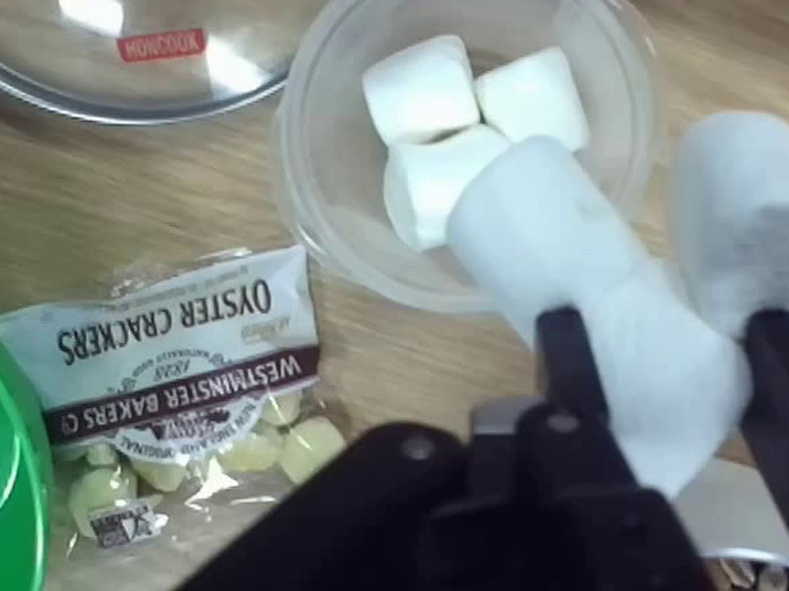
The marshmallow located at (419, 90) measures 3 cm across.
